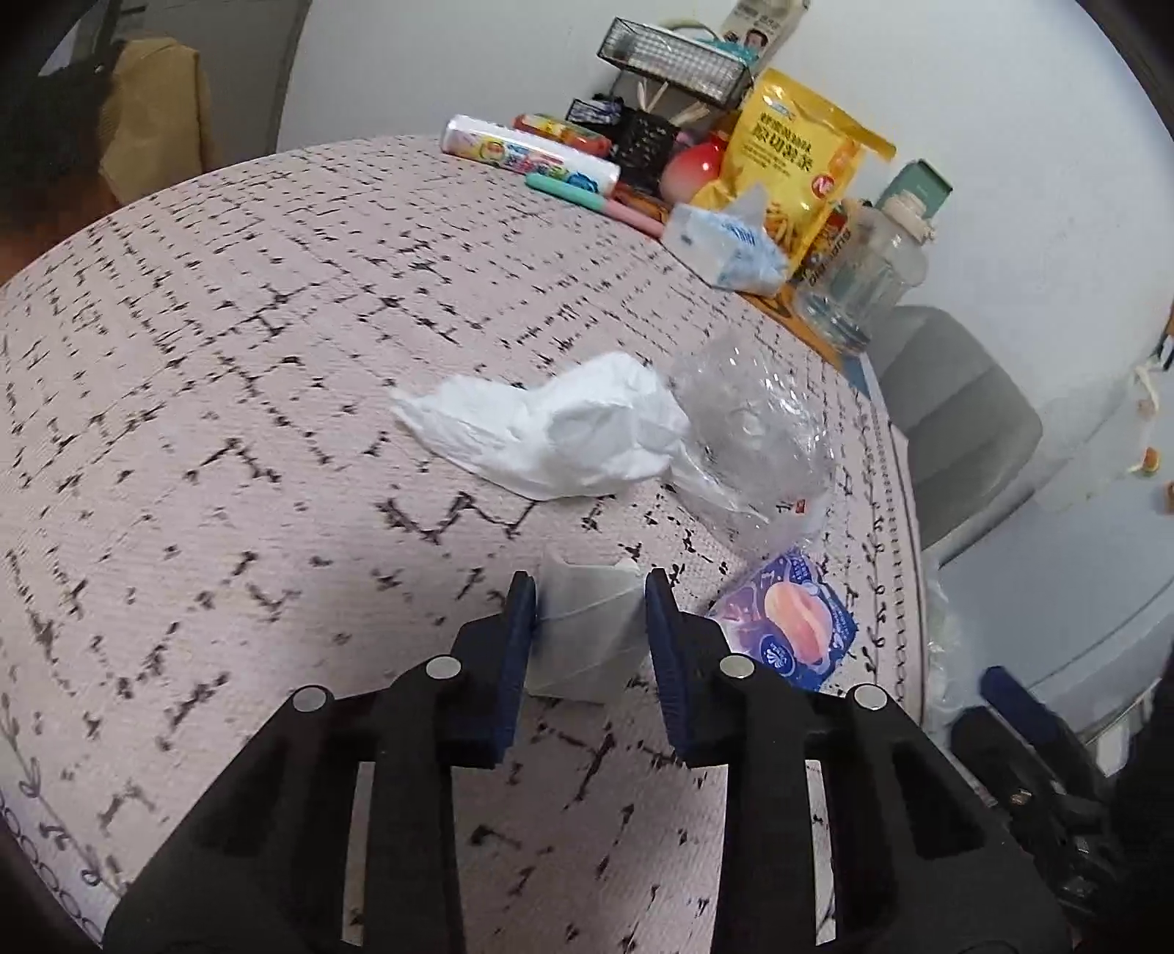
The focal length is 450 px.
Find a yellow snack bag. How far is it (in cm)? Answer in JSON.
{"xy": [792, 140], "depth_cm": 44.3}
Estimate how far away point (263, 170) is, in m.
0.253
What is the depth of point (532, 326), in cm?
24.0
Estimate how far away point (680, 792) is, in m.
0.118
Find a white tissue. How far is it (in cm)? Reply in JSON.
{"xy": [605, 425], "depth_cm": 12.9}
